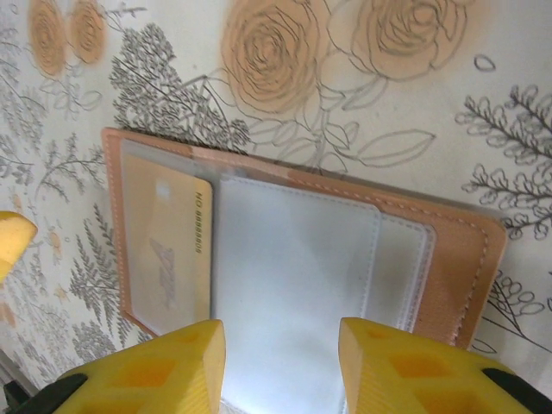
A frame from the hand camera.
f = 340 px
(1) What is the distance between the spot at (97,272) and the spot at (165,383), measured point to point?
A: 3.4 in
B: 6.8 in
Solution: B
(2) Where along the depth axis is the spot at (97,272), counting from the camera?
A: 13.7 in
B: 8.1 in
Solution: B
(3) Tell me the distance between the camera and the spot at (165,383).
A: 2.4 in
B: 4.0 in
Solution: A
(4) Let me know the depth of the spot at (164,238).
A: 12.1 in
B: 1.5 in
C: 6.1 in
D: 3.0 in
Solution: C
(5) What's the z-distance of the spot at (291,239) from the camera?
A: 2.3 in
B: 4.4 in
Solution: B
